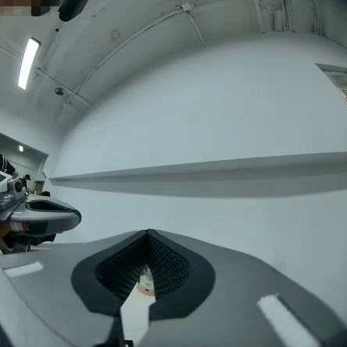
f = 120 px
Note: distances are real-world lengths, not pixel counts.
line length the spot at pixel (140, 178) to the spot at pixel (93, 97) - 88.0 inches
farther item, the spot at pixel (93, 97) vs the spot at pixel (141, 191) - The spot at pixel (93, 97)
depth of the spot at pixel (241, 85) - 25.6 inches
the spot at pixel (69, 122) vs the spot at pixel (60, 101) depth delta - 22.8 inches
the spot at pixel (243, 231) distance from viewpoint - 21.8 inches
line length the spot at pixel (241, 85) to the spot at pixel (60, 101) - 140.7 inches
